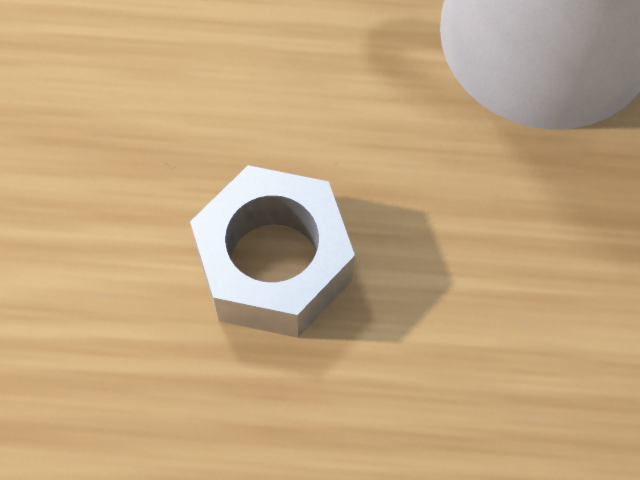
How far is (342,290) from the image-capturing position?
12.81 inches

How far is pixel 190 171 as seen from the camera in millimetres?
340

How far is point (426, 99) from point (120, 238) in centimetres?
9.8

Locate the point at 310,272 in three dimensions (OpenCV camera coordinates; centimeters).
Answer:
(-0.2, 0.8, 30.7)

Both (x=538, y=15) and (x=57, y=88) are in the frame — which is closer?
(x=538, y=15)

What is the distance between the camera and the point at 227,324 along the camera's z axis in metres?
0.323

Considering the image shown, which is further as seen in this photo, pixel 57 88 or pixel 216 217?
pixel 57 88

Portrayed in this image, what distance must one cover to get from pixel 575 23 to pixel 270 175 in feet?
0.290

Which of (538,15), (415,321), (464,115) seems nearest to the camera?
(538,15)

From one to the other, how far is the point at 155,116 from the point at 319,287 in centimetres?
8.0

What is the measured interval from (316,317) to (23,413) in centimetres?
8.2

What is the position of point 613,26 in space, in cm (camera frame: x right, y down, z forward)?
(7.3, -5.3, 29.4)

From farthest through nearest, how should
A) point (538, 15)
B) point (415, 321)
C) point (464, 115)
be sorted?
point (464, 115) → point (415, 321) → point (538, 15)

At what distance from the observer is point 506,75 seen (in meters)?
0.327

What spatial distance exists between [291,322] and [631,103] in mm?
124

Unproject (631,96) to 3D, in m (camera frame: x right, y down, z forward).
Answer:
(0.091, -0.042, 0.344)

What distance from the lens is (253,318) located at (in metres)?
0.313

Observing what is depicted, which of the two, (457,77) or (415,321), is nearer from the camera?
(415,321)

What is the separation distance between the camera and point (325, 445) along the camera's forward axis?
31.1 cm

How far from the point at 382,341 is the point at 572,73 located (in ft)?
0.290

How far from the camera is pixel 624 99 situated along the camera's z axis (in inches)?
13.43

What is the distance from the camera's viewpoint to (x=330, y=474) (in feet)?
1.010

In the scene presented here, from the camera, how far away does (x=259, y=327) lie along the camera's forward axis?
0.320 m
